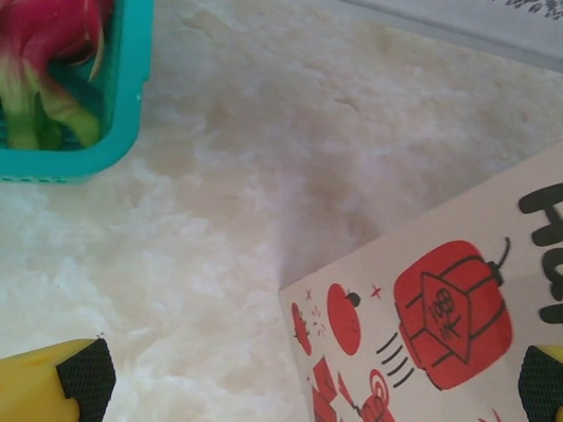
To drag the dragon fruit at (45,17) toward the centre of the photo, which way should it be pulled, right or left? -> right
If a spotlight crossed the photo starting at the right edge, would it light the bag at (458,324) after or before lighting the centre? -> before
